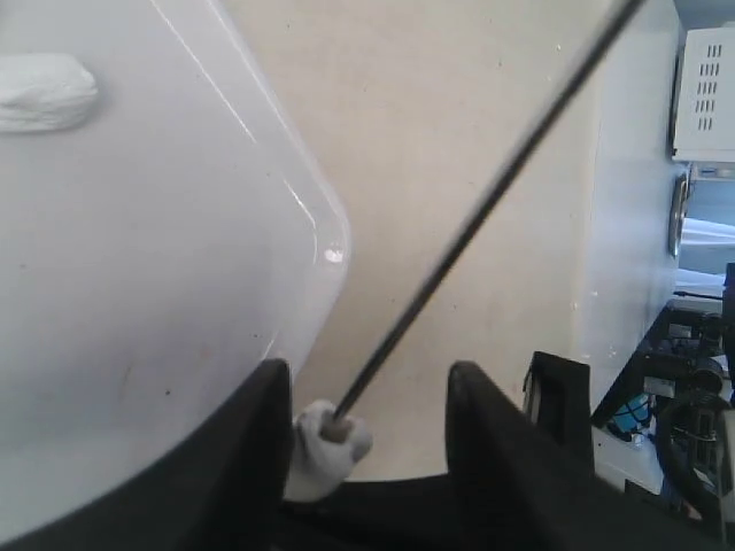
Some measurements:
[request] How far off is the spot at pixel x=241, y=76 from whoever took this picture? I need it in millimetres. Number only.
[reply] 216
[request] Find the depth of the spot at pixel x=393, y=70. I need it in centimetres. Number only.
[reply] 31.2
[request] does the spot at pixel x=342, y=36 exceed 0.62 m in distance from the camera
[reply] No.
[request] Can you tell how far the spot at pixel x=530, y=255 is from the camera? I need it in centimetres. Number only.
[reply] 55.9
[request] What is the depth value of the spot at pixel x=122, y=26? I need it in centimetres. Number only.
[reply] 17.4
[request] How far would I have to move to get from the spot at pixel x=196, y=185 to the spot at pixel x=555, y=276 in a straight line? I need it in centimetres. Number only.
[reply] 52.6
